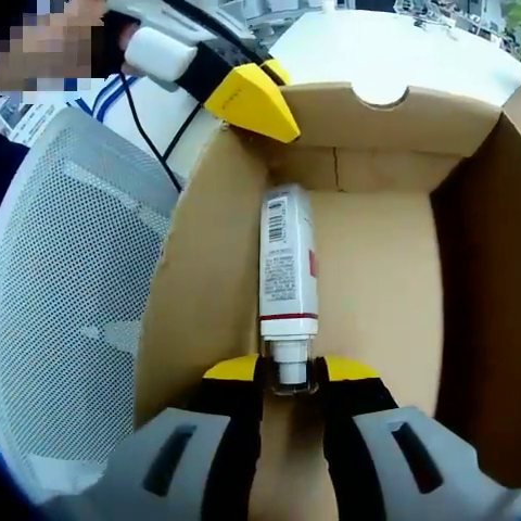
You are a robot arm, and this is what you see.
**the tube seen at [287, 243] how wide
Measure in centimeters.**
2.9

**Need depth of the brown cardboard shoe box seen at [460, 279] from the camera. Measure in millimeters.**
119

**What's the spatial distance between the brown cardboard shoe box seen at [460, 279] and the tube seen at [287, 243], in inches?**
4.5

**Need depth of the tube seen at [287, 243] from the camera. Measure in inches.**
4.8

